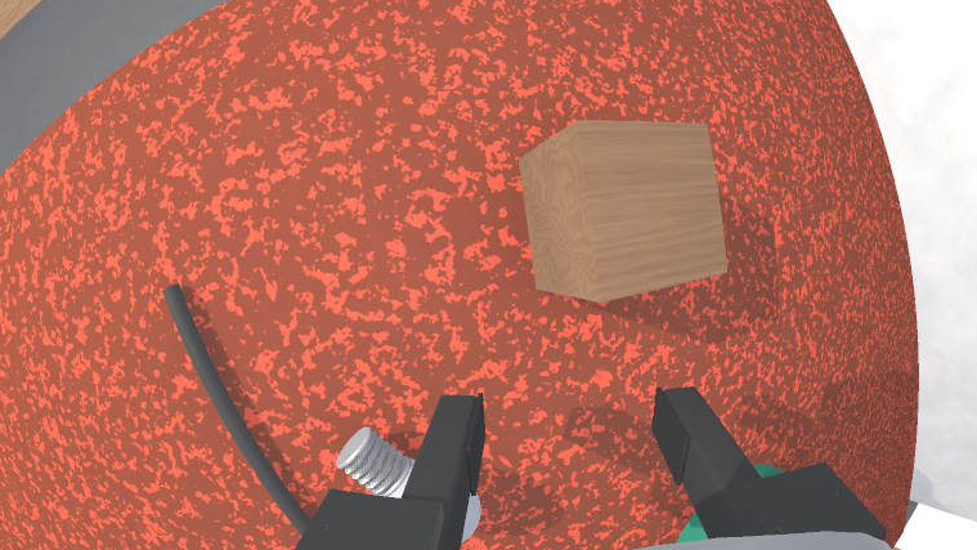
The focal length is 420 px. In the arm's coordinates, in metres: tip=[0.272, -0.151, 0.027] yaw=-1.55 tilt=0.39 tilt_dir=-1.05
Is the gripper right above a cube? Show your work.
Cube: pixel (622, 209)
Where the gripper would land: (522, 375)
Gap right in the picture ~ 0.012 m
Gap up in the picture ~ 0.054 m
Picture right, in the arm's axes = (cos(yaw), sin(yaw)) = (cos(-1.55), sin(-1.55)) = (0.021, -1.000)
Picture up, in the arm's axes = (-sin(yaw), cos(yaw)) = (1.000, 0.021)
Move = gap right * picture right + gap up * picture up = 0.012 * (0.021, -1.000) + 0.054 * (1.000, 0.021) = (0.054, -0.011) m
Goal = tip + move = (0.272, -0.151) + (0.054, -0.011) = (0.326, -0.162) m
Distance to move = sqrt(0.054**2 + (-0.011)**2) = 0.055 m
Lined up (within 0.02 m)? 0.055 >= 0.02, so no
